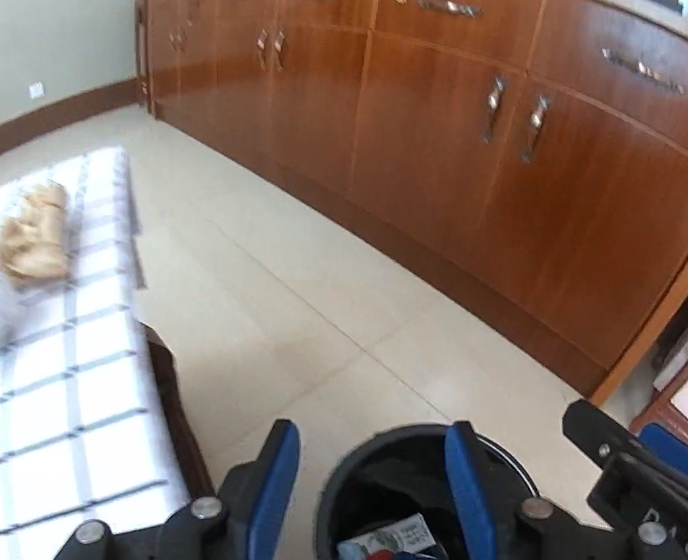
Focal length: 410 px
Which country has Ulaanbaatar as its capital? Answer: Ulaanbaatar is the capital of Mongolia.
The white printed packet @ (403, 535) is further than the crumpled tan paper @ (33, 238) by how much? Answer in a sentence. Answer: It's 259 millimeters farther away.
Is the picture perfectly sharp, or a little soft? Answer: A little soft and blurry
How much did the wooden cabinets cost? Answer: Can't tell from the photo
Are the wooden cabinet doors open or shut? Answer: They're shut
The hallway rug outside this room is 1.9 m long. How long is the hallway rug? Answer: The hallway rug is 1.9 m long.
